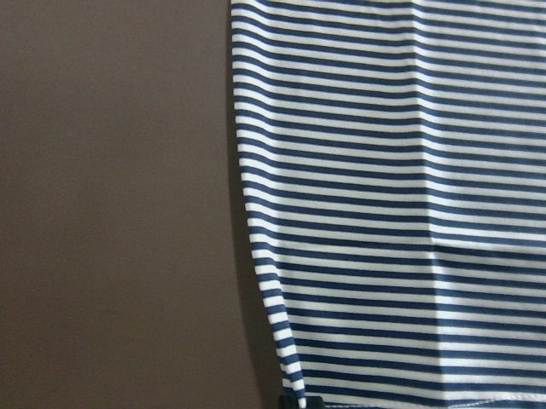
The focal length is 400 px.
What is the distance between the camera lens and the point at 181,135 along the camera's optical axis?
0.179 metres

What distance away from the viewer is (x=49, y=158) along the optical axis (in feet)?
0.575

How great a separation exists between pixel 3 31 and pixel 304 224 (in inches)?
6.45

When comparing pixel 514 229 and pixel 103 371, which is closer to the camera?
pixel 103 371

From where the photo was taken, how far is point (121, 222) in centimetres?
17.3

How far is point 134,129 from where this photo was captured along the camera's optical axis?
178mm

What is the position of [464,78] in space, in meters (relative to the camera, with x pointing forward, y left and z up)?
(0.196, -0.095, 0.064)

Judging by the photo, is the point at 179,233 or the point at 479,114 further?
the point at 479,114

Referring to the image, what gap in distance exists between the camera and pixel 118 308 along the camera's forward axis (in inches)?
6.65

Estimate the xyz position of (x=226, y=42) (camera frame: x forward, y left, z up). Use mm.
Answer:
(186, 22, 77)

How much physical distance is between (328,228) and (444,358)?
0.248 feet

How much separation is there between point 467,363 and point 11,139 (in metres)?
0.225

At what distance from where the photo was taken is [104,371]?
166 millimetres

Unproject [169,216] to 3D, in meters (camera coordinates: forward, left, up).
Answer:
(0.174, 0.046, -0.004)

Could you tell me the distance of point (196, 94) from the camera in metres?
0.182

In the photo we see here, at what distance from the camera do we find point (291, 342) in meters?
0.168

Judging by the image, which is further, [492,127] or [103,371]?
[492,127]

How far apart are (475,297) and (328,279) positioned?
0.222 feet

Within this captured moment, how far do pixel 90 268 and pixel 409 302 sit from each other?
140 mm

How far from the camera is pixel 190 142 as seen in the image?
179mm

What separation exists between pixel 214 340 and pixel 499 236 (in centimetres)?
13.9
